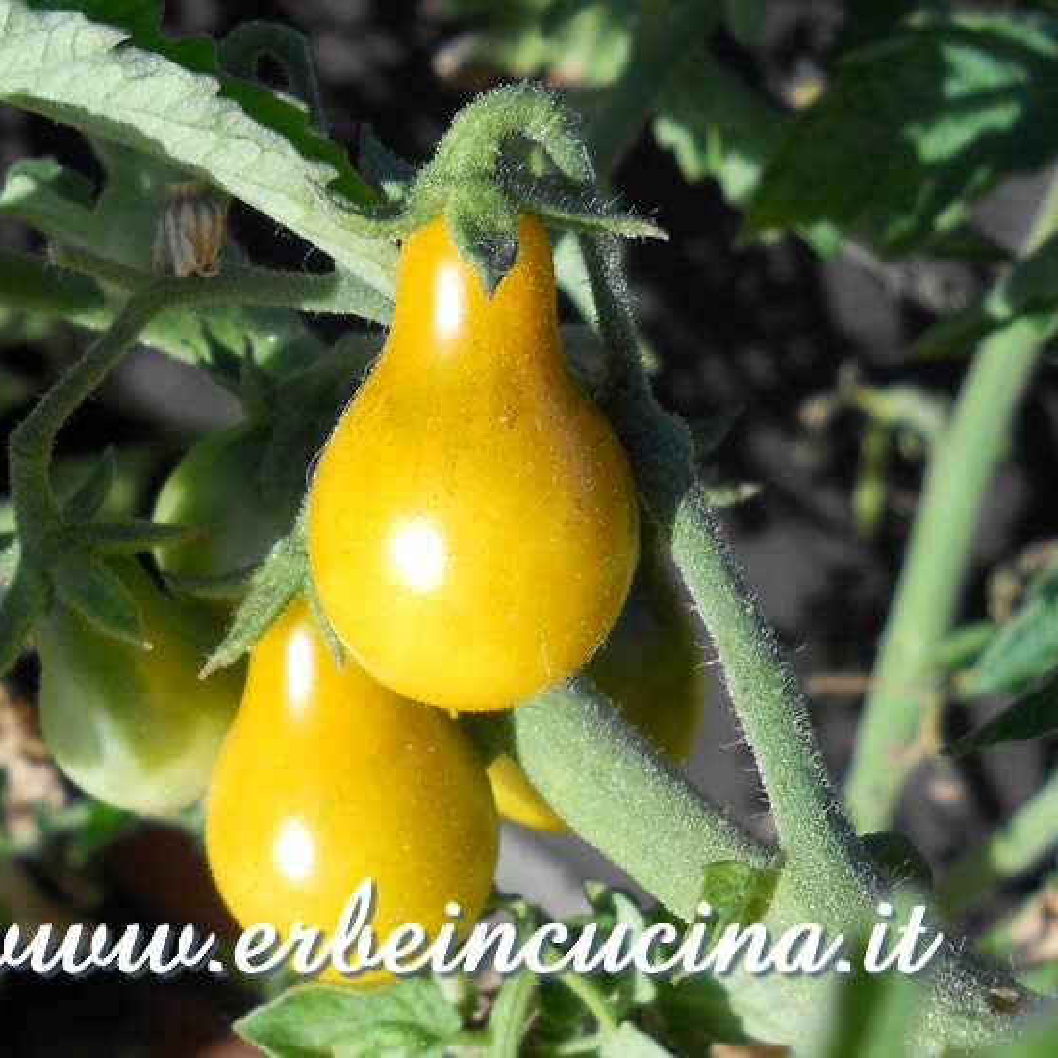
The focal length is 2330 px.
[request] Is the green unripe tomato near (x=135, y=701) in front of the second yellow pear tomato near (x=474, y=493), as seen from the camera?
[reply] No
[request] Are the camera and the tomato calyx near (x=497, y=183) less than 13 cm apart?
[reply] No
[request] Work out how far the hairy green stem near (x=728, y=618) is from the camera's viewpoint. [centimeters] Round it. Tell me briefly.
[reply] Roughly 22 cm.
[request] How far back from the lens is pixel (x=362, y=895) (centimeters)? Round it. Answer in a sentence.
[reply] I'd say 24 cm.
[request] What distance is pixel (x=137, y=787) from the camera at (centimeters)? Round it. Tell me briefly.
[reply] 26 cm from the camera.
